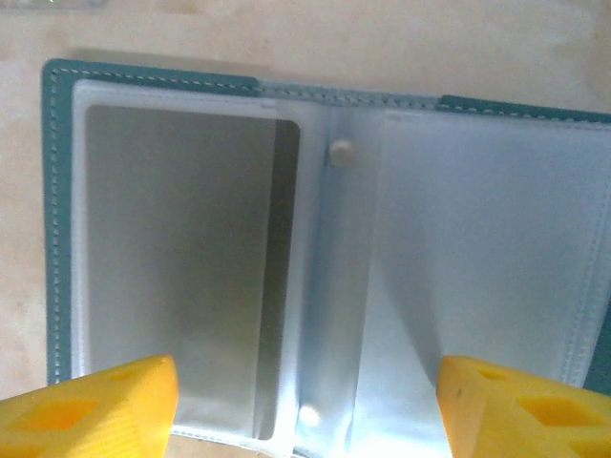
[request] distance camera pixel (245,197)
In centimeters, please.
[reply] 9 cm
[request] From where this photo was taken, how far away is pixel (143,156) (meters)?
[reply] 0.09 m
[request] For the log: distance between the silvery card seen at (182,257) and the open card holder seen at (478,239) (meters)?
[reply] 0.07 m
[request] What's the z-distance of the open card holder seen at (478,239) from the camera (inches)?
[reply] 3 in
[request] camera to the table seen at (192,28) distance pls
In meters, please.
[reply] 0.10 m
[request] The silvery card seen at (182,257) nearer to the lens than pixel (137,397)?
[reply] No
